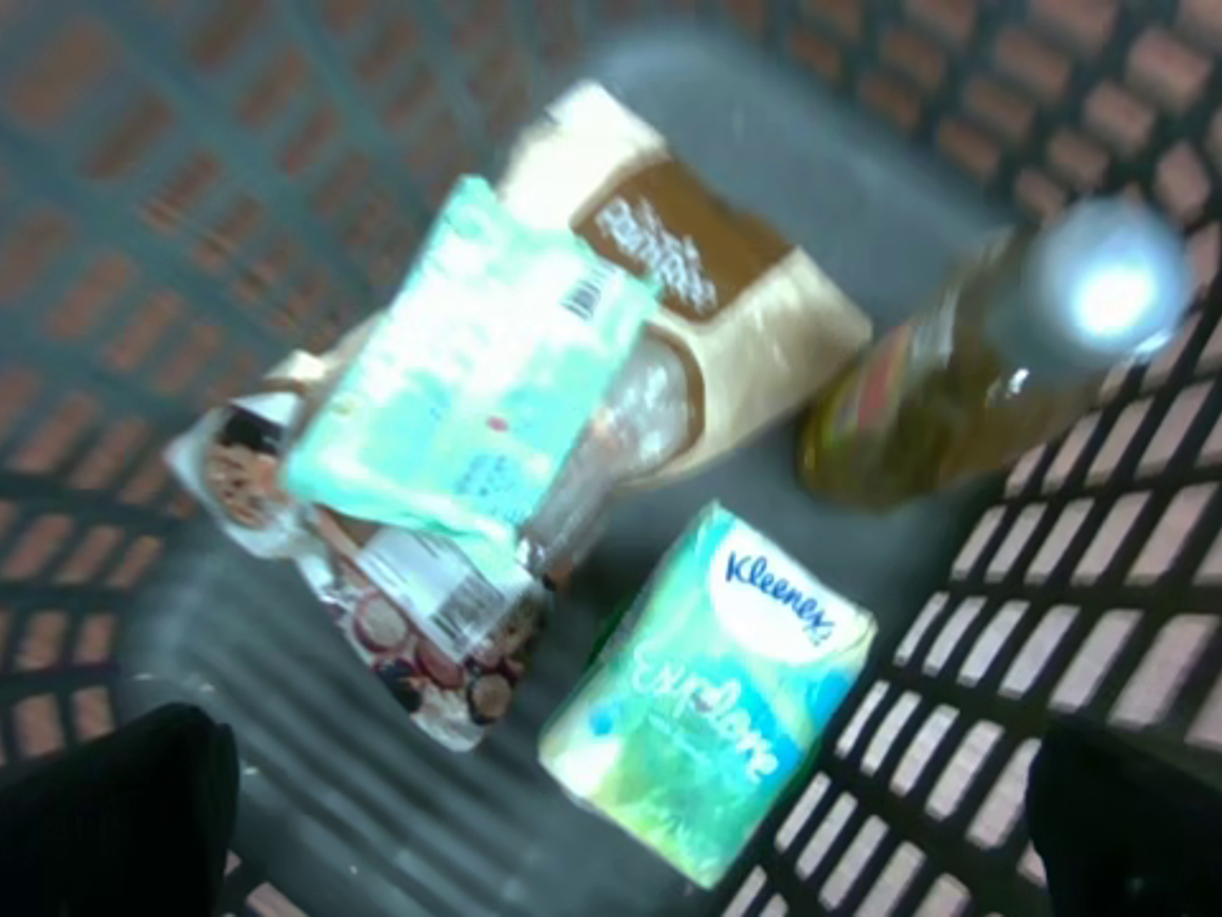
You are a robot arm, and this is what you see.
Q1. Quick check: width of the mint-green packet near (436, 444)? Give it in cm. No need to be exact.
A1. About 7 cm.

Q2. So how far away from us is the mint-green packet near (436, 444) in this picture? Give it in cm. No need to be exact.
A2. About 26 cm.

